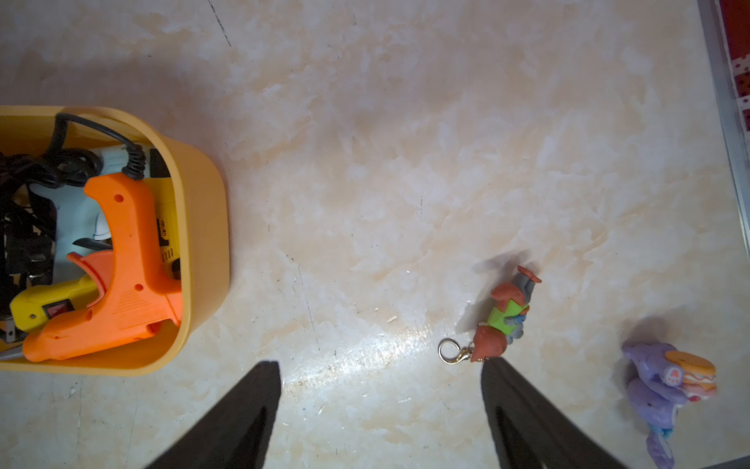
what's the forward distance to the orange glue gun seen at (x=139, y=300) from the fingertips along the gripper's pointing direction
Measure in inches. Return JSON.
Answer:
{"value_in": 3.1}
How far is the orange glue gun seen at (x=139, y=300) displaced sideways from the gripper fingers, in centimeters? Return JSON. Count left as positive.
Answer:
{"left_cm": 16.7}
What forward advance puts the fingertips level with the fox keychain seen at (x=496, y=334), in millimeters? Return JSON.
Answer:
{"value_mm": 96}
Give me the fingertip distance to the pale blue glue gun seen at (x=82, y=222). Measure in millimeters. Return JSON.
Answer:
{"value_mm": 270}
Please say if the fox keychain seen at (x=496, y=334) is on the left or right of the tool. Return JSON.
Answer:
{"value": "right"}
